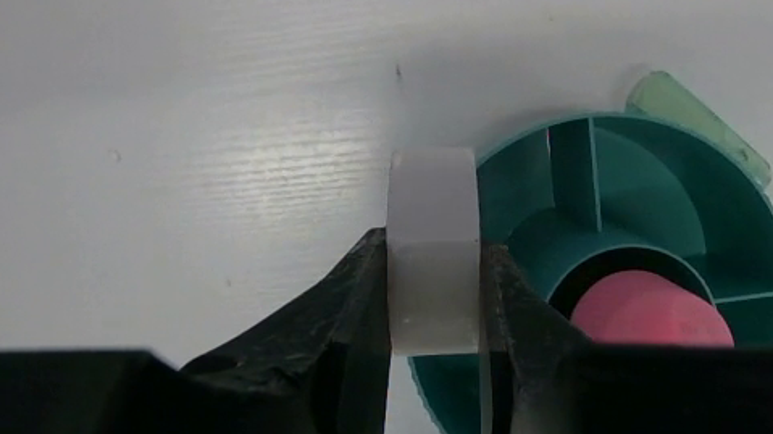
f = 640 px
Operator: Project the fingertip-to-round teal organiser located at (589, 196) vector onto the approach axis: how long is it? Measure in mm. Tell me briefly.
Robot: Looks like 64mm.
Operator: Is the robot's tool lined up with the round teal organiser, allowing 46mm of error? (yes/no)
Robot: No
